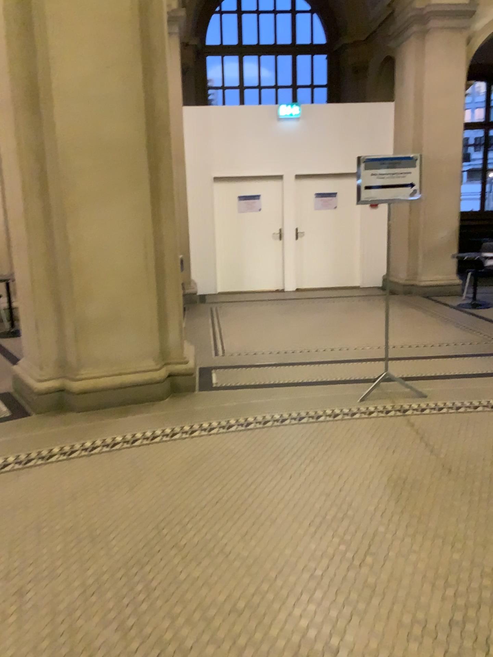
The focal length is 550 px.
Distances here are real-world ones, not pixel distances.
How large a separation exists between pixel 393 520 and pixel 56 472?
1806 mm

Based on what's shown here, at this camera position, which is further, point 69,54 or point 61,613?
point 69,54

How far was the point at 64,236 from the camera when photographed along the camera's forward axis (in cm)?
384

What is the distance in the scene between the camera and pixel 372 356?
4.90 metres

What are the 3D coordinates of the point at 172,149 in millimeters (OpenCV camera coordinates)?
(-549, -1290, 4078)

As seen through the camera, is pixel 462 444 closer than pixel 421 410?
Yes

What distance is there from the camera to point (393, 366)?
476 cm

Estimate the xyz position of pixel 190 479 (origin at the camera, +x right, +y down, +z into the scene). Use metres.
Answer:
(-0.29, 0.84, 2.88)

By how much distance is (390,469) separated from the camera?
2.93 meters

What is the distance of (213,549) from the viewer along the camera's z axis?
228 centimetres

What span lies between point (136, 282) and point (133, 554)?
220 centimetres

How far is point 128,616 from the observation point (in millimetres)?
1909

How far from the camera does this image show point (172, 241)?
422 cm

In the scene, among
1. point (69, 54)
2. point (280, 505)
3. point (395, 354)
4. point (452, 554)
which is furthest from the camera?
point (395, 354)

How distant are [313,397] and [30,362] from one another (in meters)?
2.14

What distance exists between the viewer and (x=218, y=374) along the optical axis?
15.2 feet

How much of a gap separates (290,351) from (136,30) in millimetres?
2827

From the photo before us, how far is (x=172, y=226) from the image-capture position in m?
4.21

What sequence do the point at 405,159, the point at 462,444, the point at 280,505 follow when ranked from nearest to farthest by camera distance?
the point at 280,505
the point at 462,444
the point at 405,159

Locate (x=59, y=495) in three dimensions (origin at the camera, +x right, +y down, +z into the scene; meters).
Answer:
(-0.94, 0.88, 2.76)

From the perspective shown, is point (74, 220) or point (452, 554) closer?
point (452, 554)

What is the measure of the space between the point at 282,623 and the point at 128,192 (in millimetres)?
2978

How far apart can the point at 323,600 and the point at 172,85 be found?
3496 mm
